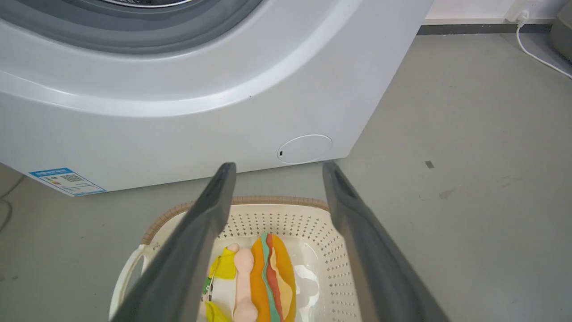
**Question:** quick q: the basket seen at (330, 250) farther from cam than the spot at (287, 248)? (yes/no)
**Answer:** No.

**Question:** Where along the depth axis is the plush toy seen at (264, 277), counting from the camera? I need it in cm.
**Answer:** 32.6 cm.

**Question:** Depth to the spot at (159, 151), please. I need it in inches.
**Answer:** 14.3 in.

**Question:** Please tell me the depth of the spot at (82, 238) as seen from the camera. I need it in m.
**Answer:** 0.430 m.

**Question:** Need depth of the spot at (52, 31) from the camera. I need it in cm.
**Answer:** 20.1 cm.

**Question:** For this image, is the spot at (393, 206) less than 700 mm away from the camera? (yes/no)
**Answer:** Yes.

